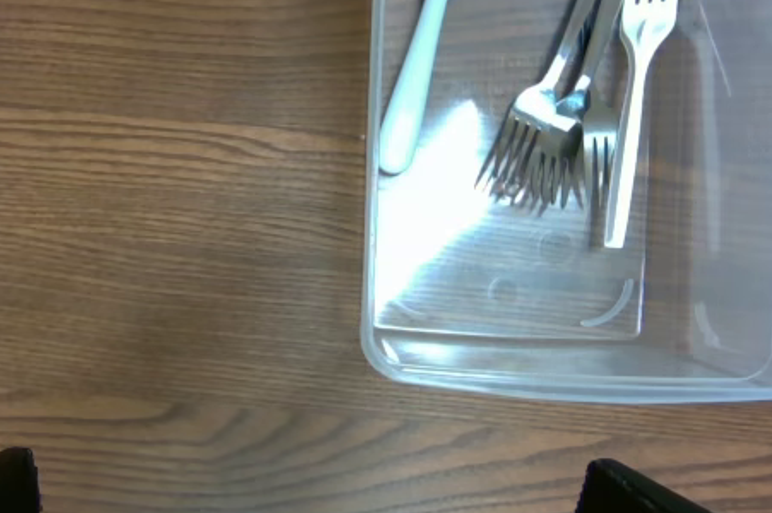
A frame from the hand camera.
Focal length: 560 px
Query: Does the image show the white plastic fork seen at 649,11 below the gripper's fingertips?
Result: No.
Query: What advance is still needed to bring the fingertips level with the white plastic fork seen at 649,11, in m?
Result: Roughly 0.277 m.
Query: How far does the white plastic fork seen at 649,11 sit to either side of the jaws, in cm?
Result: Probably 19.1 cm right.
